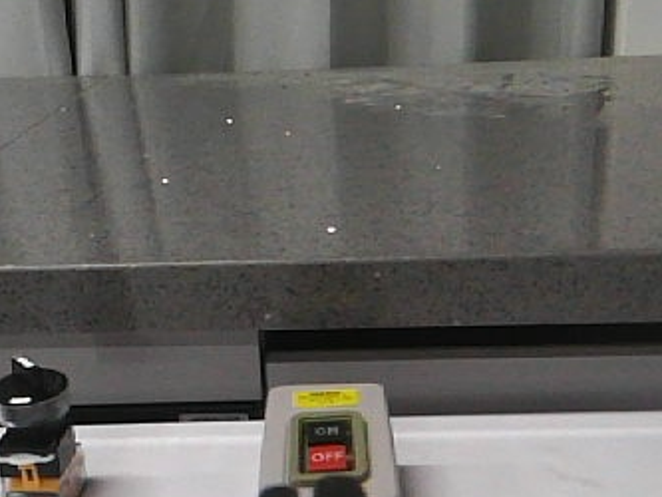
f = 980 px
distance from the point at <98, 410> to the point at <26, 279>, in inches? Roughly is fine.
4 inches

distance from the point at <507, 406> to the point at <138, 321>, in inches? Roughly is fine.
8 inches

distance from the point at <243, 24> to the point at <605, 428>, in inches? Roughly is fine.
30 inches

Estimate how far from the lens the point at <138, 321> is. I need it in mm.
513 millimeters

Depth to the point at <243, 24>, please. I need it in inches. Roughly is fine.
45 inches

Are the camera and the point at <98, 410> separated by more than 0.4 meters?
yep

